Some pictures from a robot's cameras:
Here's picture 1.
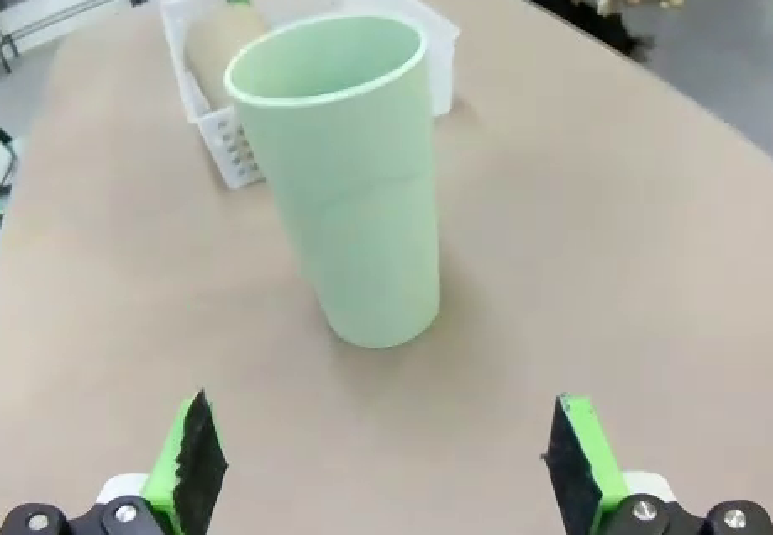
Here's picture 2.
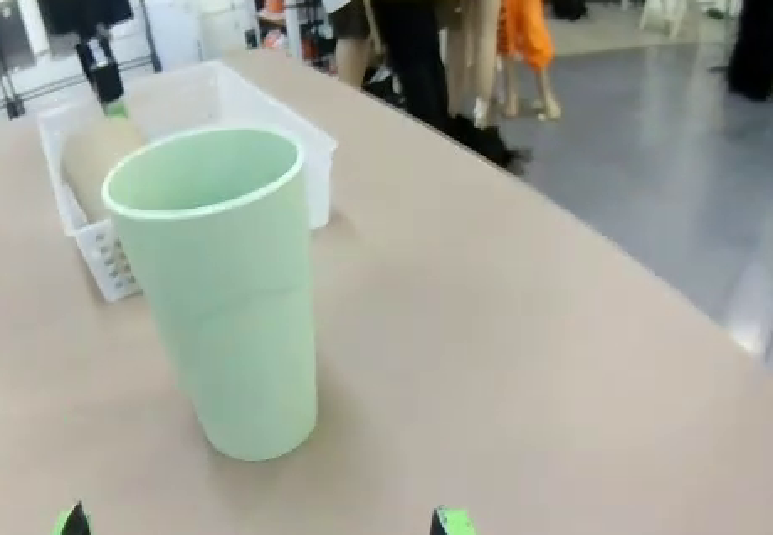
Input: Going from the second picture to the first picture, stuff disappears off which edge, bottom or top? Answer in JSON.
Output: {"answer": "top"}
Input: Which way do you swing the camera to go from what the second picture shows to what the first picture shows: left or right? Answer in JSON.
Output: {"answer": "left"}
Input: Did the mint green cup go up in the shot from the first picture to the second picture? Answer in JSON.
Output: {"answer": "no"}
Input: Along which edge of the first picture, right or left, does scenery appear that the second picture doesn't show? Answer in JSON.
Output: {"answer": "left"}
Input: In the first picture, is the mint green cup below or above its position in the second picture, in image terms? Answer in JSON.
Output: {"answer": "above"}
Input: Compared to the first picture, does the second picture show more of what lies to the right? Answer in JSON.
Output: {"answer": "yes"}
